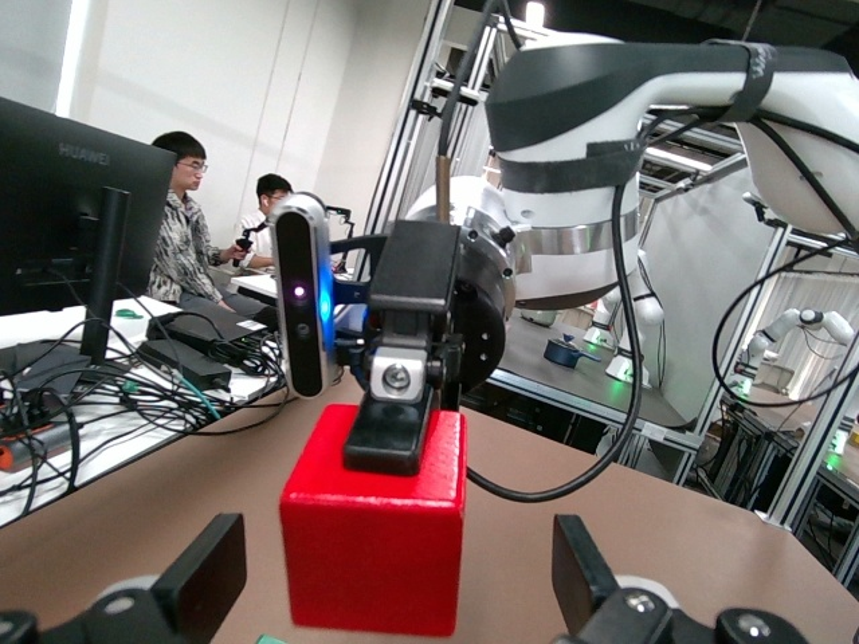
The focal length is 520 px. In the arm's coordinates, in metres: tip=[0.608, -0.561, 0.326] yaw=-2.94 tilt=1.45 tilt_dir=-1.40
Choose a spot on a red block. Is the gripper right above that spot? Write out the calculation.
Red block: at (375, 537)
Going straight down, the gripper lands: below the image
Error right in the image ~ -0.006 m
Error up in the image ~ 0.010 m
Image right, in the arm's axes = (cos(yaw), sin(yaw)) = (cos(-2.94), sin(-2.94)) = (-0.980, -0.200)
Image up, in the arm's axes = (-sin(yaw), cos(yaw)) = (0.200, -0.980)
Move = error right * image right + error up * image up = -0.006 * (-0.980, -0.200) + 0.010 * (0.200, -0.980) = (0.008, -0.009) m
New position = tip + move = (0.608, -0.561) + (0.008, -0.009) = (0.616, -0.570) m
Length of the move = sqrt(0.008**2 + (-0.009)**2) = 0.012 m
Lined up (within 0.02 m)? 0.012 < 0.02, so yes
